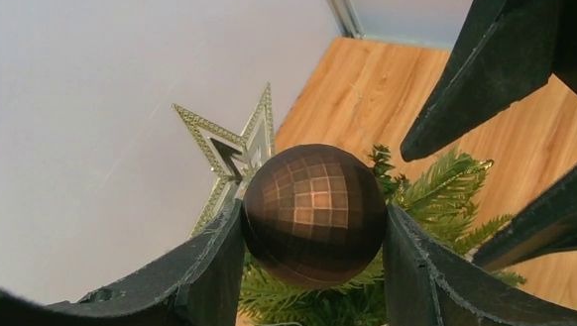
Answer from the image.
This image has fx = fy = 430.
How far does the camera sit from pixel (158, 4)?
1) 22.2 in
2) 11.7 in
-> 1)
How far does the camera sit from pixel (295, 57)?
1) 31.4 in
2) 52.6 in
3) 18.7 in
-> 1)
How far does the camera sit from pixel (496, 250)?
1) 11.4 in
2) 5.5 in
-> 2)
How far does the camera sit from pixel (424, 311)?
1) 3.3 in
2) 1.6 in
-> 1)
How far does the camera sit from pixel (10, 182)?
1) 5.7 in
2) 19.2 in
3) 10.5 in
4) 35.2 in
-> 2)
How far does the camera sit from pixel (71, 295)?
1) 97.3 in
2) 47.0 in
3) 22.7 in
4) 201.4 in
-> 3)
